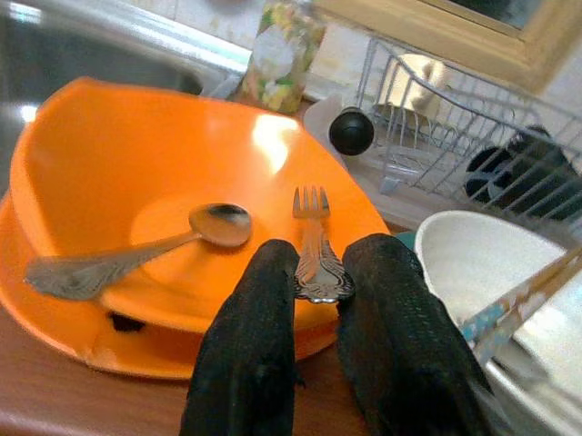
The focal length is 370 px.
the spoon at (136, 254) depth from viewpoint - 15 cm.
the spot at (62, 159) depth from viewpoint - 18 cm.
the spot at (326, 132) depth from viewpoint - 43 cm.
